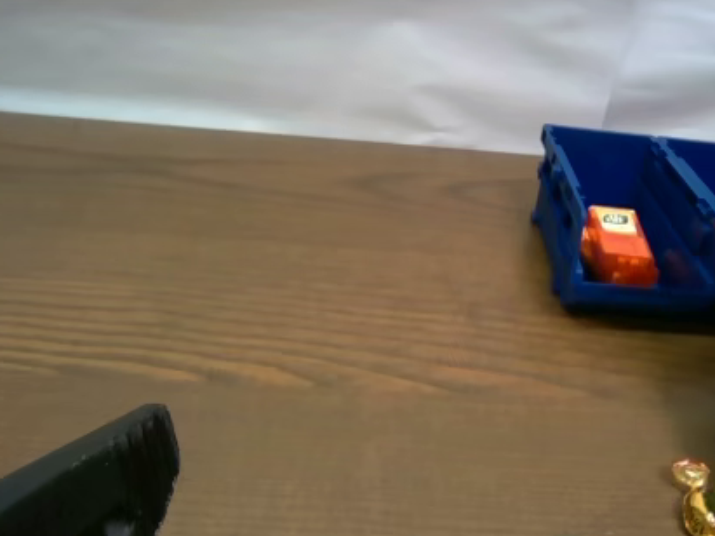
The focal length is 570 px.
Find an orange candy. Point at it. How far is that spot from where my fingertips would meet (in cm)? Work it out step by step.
Where the fingertips would meet: pixel (438, 445), depth ≈ 9.6 cm
Orange candy: pixel (618, 247), depth ≈ 39.1 cm
Ahead = object depth - fingertip depth = 39.1 - 9.6 = 29.5 cm
Right of the fingertips ≈ 12.6 cm
Down from the fingertips ≈ -2.8 cm
Straight-line distance = sqrt(ahead^2 + right^2 + down^2) = sqrt(29.5^2 + 12.6^2 + (-2.8)^2) = 32.2 cm
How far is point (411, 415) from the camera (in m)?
0.31
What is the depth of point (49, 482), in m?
0.07
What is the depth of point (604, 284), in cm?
37.8
